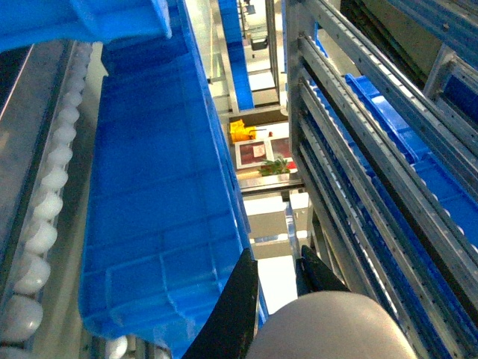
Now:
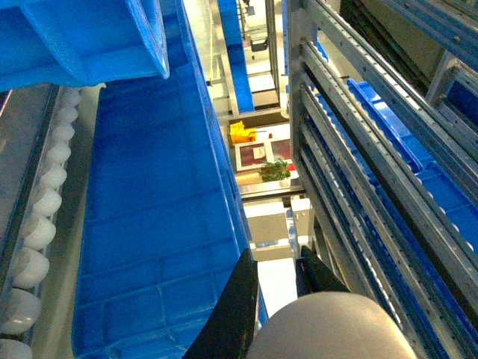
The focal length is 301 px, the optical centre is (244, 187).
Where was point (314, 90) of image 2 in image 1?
[312, 84]
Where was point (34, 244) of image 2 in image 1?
[43, 215]
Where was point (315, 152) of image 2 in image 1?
[313, 146]
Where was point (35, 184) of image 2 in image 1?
[43, 161]
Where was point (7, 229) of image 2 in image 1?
[17, 199]
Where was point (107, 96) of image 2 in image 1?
[110, 83]
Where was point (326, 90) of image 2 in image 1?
[324, 83]
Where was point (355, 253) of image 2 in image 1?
[352, 245]
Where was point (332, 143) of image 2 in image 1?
[330, 136]
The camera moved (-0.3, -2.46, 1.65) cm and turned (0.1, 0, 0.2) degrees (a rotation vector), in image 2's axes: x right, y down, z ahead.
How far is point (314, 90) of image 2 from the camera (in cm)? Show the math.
Match in image 1: (312, 84)
Lens distortion: small
Corrected for the turn = (312, 84) rotated by (-0.1, 0, -0.2) degrees = (312, 84)
Disparity in y = 84 - 90 = -6 px, too small to triangulate
Depth by eye ≈ 98.6 cm
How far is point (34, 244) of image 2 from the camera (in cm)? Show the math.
Match in image 1: (43, 215)
Lens distortion: small
Corrected for the turn = (43, 215) rotated by (-0.1, 0, -0.2) degrees = (43, 216)
Disparity in y = 216 - 244 = -28 px
Pixels from centre = 216 - 187 = 29 px
Depth = (focal length × move down - pixels from centre × move ahead) / disparity = (301 × (-2.46) - 29 × 1.65) / (-28) = (-740.46 - 47.85) / (-28) = -788.31 / (-28) = 28.2 cm
